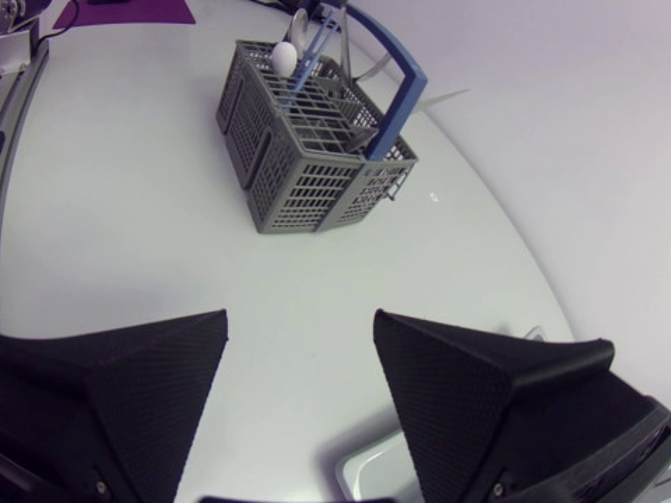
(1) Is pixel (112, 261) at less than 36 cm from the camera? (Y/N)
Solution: Y
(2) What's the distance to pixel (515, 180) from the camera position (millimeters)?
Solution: 662 mm
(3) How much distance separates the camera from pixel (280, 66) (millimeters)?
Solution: 277 mm
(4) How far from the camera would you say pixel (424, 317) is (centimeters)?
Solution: 37.0 cm
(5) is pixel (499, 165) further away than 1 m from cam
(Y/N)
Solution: N
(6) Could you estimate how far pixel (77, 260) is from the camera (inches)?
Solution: 8.3 in
